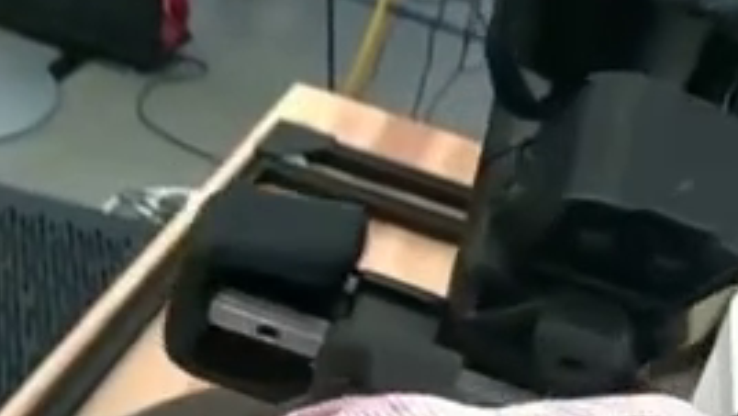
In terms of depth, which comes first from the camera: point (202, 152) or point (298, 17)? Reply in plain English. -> Closer: point (202, 152)
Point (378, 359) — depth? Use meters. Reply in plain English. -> Depth: 0.2 m.
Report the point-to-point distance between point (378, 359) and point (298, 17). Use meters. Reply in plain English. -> Just about 2.8 m.
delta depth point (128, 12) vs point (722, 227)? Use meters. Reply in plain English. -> It's 2.2 m farther away.
